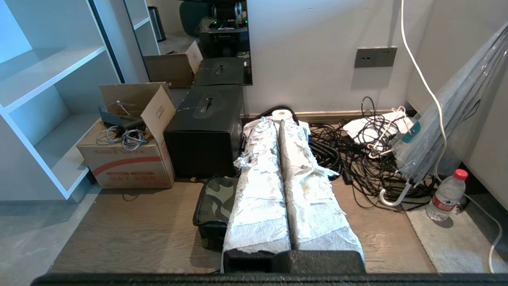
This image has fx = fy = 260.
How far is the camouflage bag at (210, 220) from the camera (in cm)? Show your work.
Actual span ≈ 22.9 cm
Edges: (204, 247), (221, 177)
Apparent span = √((221 - 204)² + (247 - 177)²) = 72 px
Depth = focal length × actual span / apparent span = 260 × 22.9 / 72 = 82.7 cm
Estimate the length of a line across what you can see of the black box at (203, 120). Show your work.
Actual span ≈ 42.9 cm
Edges: (203, 86), (203, 178)
Apparent span = 178 - 86 = 92 px
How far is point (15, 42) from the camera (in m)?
1.065
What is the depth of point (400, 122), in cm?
119.6
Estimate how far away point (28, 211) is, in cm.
100.2
